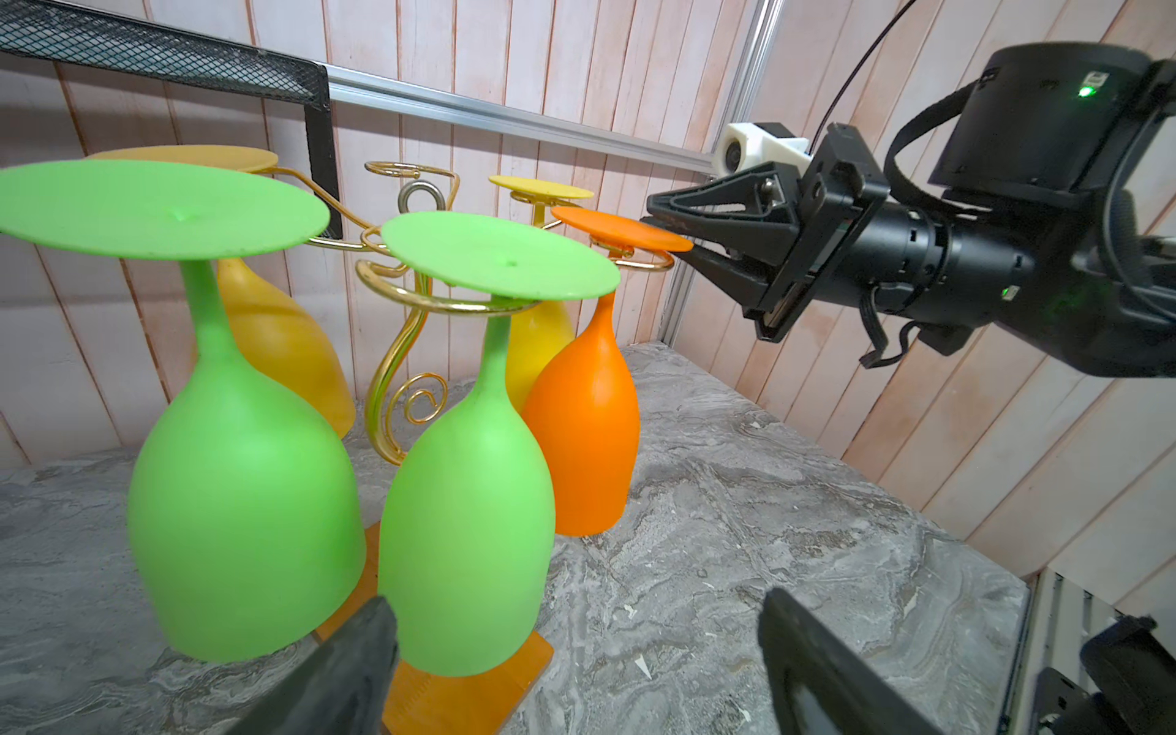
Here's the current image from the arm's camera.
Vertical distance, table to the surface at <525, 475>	26.8 centimetres
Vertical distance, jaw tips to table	29.2 centimetres
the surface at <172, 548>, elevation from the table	23.8 centimetres
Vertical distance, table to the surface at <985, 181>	39.4 centimetres
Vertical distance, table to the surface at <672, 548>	0.0 centimetres
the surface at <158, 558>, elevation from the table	23.3 centimetres
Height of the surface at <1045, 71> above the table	43.7 centimetres
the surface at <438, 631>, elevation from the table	21.0 centimetres
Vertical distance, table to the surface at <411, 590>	22.5 centimetres
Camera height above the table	38.2 centimetres
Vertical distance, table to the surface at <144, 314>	13.4 centimetres
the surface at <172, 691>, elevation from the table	0.0 centimetres
